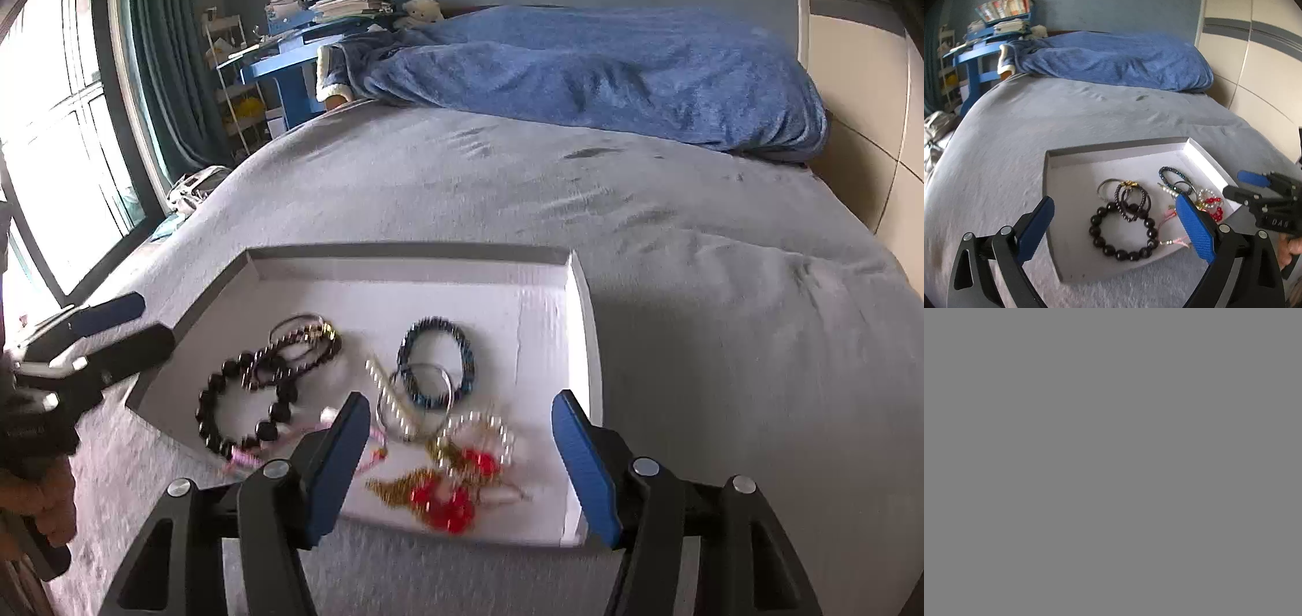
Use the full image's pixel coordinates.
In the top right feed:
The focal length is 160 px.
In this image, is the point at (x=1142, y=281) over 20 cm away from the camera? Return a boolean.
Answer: False
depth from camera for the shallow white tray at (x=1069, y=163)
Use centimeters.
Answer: It's about 25.2 cm away.
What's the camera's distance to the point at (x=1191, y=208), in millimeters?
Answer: It's roughly 87 mm from the lens.
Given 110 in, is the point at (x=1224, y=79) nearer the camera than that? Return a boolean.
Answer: True
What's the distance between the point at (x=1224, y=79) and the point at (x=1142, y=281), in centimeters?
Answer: They're about 179.1 cm apart.
